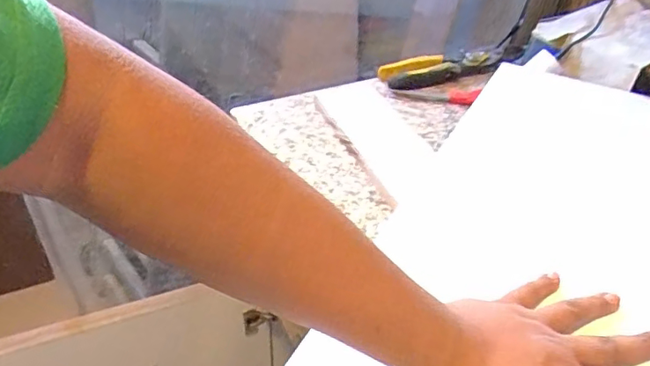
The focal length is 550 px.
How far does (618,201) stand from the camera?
0.71 m

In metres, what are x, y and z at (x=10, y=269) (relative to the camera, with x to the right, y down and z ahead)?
(-0.856, 0.236, 1.487)

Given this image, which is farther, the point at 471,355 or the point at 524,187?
the point at 524,187

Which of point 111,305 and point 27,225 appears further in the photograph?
point 27,225

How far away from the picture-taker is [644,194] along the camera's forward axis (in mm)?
692

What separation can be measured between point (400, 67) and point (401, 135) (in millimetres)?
143

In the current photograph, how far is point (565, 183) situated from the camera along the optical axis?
751 mm

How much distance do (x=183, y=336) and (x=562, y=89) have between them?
0.69 meters

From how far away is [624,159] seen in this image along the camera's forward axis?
27.95 inches

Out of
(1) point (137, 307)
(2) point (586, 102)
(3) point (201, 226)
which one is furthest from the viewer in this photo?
(1) point (137, 307)

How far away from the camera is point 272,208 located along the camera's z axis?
29.0 centimetres

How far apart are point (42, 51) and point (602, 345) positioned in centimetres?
37.2

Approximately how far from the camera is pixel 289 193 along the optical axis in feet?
0.96

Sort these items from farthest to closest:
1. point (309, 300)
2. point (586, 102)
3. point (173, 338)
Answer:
point (173, 338)
point (586, 102)
point (309, 300)

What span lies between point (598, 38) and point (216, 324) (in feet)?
2.36

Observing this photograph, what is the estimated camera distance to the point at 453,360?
0.32 meters

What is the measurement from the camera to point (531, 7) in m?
0.95

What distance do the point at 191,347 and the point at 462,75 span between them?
24.54 inches

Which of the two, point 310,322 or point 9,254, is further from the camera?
point 9,254

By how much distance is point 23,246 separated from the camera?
149.0 cm

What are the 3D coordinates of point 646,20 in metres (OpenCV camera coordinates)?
(0.443, -0.223, 0.752)

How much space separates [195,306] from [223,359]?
13.6cm

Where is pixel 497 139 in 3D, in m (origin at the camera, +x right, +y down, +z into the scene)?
(0.229, -0.058, 0.726)
